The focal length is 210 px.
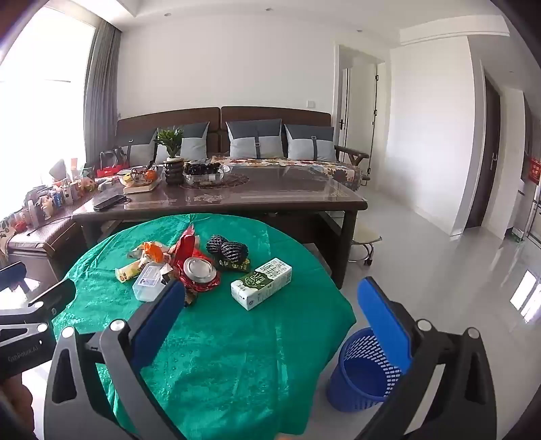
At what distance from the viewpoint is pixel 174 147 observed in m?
0.869

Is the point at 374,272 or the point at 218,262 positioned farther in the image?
the point at 374,272

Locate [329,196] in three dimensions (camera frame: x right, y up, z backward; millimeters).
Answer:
(254, 119, -852)

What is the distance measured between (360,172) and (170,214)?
174.3 cm

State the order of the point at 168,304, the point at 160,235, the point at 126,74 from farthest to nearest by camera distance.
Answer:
the point at 126,74 > the point at 160,235 > the point at 168,304

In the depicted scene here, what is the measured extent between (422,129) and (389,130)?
648 mm

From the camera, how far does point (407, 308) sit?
86.5cm

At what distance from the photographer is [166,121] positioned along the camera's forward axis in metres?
1.907

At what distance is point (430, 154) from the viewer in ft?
5.902

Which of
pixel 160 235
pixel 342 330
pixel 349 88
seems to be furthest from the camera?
pixel 349 88

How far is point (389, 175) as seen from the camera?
2.598 metres

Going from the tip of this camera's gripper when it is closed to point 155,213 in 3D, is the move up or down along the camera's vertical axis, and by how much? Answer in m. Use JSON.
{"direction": "up", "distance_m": 0.079}

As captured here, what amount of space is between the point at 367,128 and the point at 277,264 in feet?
10.530

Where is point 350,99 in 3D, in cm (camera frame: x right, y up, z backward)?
(137.8, 214.3, -291.7)

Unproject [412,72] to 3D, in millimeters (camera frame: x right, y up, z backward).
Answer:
(1865, 1993, -1680)

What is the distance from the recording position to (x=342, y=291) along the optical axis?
1.006 m

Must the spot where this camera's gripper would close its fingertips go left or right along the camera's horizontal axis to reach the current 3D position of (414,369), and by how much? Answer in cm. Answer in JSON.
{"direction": "right", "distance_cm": 4.9}

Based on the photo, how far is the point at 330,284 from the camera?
0.421 m

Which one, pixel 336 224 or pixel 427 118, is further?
pixel 427 118

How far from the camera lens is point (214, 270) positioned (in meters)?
0.394

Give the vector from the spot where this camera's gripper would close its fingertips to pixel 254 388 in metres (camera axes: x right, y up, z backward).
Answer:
(-0.022, -0.182, -0.085)

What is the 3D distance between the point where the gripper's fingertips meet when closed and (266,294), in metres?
0.259

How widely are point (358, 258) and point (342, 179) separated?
0.852m

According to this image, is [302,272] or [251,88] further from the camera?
[251,88]

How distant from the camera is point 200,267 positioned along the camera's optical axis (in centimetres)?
37.9

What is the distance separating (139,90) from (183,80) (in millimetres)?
568

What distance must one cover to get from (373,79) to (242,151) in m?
2.412
